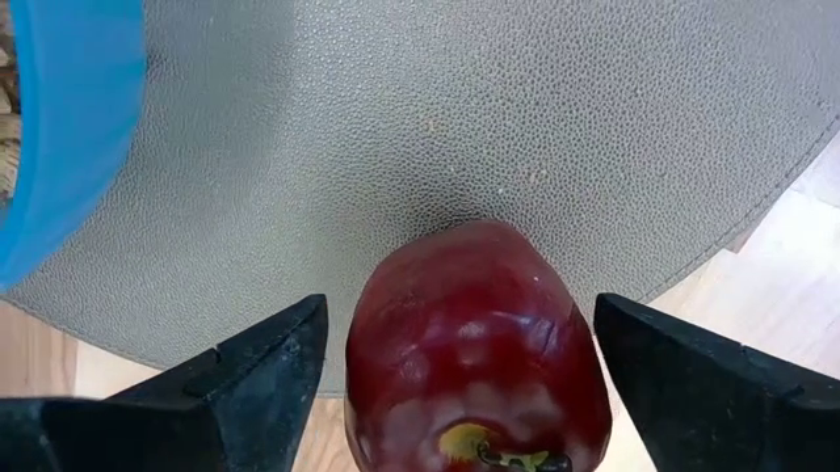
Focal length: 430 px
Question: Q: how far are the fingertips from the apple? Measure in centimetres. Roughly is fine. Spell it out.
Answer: Three centimetres.

